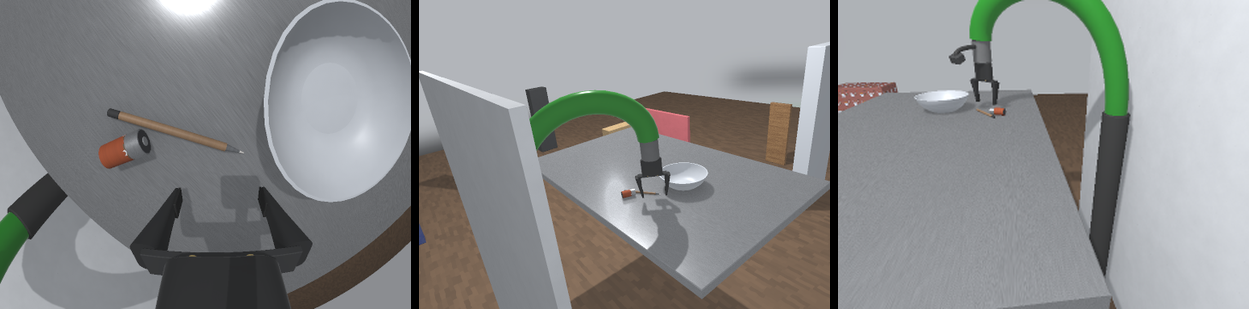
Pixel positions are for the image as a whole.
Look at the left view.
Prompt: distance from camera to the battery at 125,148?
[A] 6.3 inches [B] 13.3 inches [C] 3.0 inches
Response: A

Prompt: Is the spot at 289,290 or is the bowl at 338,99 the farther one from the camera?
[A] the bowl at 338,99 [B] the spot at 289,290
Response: B

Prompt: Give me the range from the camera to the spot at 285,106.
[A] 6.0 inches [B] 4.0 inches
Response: A

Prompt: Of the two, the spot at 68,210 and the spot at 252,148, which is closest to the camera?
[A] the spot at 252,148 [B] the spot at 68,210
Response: A

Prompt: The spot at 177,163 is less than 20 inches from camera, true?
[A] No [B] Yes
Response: B

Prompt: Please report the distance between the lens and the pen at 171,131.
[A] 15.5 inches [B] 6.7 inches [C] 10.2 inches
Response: B

